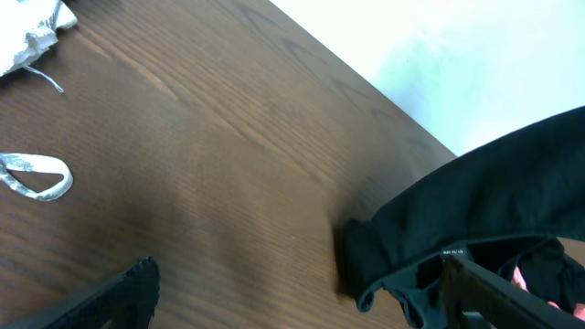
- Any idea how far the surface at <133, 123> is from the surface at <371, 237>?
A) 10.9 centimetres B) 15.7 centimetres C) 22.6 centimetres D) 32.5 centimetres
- C
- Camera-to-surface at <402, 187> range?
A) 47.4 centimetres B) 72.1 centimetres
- A
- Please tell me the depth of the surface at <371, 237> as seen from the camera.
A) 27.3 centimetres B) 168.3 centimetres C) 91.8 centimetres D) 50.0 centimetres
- A
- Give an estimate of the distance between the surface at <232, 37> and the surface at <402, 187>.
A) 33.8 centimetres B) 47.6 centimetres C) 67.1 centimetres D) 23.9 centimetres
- A
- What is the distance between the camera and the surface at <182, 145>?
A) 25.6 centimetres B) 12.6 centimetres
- A
